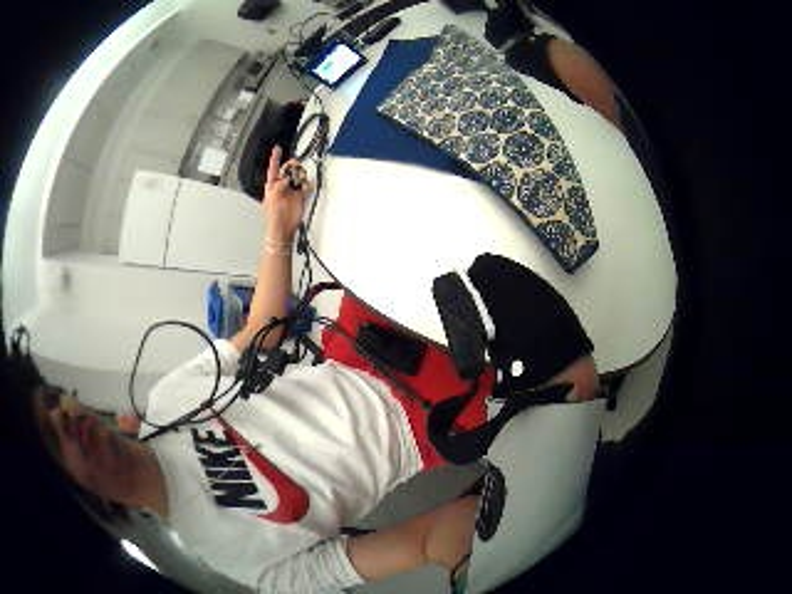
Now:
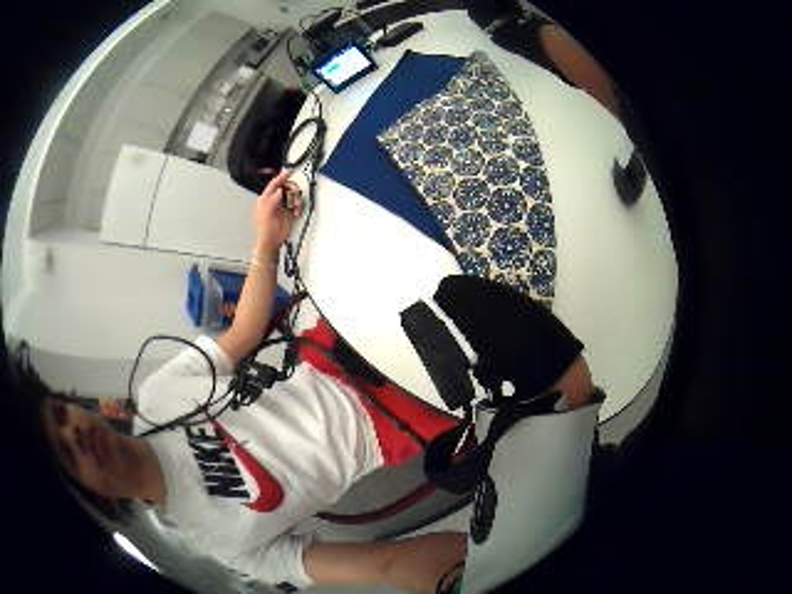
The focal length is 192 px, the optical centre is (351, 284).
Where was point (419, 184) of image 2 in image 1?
[423, 130]
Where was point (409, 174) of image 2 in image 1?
[412, 126]
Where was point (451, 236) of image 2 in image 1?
[465, 158]
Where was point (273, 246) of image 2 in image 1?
[284, 230]
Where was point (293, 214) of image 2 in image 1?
[302, 194]
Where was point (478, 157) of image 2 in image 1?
[467, 89]
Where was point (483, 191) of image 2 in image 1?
[479, 111]
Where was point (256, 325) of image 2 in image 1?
[271, 313]
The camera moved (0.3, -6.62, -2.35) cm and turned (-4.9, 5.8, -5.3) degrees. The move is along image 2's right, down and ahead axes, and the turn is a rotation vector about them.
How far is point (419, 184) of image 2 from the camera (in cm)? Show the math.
Match in image 1: (423, 130)
Lens distortion: too large to triangulate
Depth ≈ 16.1 cm
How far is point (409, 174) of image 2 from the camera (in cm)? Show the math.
Match in image 1: (412, 126)
Lens distortion: too large to triangulate
Depth ≈ 16.7 cm
